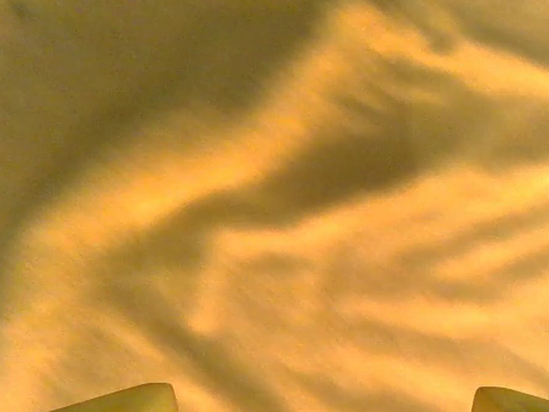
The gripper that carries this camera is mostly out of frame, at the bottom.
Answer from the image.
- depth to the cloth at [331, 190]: 118 millimetres.
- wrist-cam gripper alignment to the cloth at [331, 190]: Right by 2 millimetres / up by 30 millimetres.
